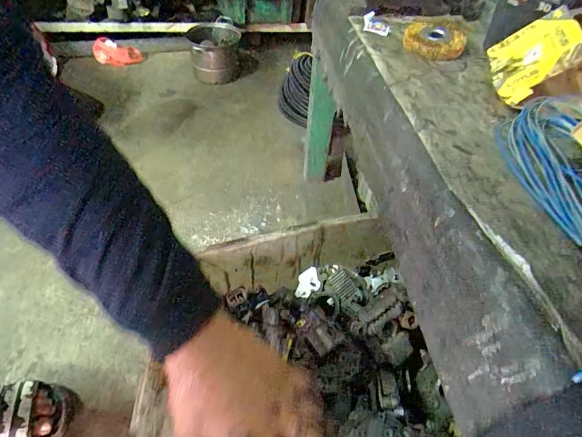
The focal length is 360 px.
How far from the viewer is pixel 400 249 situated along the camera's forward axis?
0.45 meters

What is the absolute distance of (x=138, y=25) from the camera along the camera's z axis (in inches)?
64.06

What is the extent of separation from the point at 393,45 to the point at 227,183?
739 mm

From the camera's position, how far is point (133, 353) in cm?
81.0

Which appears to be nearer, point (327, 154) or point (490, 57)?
point (490, 57)

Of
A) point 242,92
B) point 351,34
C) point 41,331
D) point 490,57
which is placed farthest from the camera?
point 242,92

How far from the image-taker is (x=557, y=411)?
0.851 ft

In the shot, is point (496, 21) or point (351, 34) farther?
point (351, 34)

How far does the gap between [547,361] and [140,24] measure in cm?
187.3

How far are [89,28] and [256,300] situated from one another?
1.71 m

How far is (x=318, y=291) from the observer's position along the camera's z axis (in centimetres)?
51.5

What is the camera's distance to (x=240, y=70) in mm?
1547

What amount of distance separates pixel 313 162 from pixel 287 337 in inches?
31.64

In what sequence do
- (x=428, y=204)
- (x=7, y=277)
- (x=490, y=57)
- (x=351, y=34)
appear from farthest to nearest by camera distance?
(x=7, y=277), (x=351, y=34), (x=490, y=57), (x=428, y=204)

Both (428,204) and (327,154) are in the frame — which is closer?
(428,204)

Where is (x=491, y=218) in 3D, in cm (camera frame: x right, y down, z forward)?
(20.4, 0.0, 36.9)

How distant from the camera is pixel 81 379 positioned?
0.77 metres

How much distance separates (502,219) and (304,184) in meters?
0.88

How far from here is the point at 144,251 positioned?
0.29 metres

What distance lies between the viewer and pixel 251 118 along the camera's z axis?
4.793ft

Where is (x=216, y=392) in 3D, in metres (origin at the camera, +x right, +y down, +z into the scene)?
(-0.057, 0.132, 0.274)

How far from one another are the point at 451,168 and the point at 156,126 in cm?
122.1

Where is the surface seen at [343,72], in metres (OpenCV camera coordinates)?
(0.105, -0.290, 0.722)
